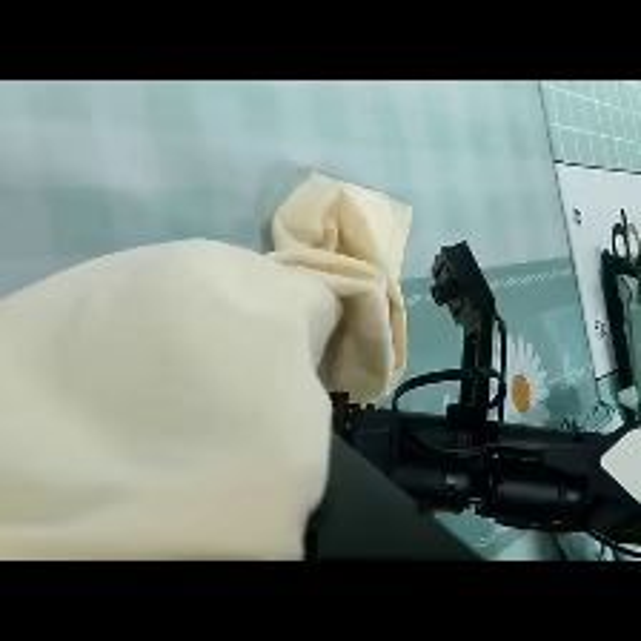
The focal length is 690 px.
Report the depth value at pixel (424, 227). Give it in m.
Its depth is about 0.611 m.

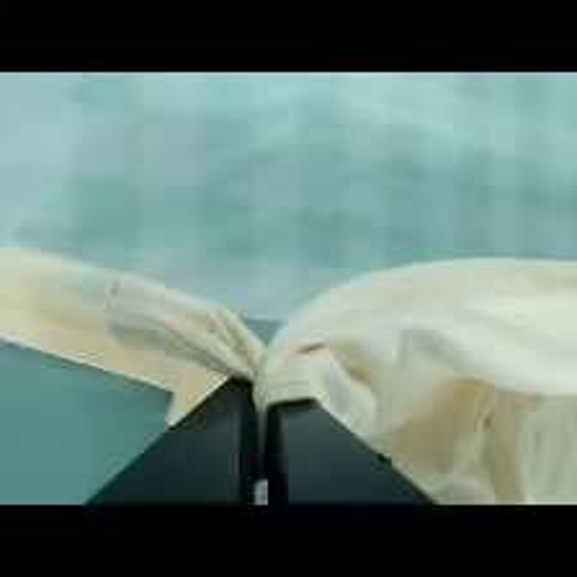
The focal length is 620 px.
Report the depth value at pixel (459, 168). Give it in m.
Its depth is about 0.507 m.

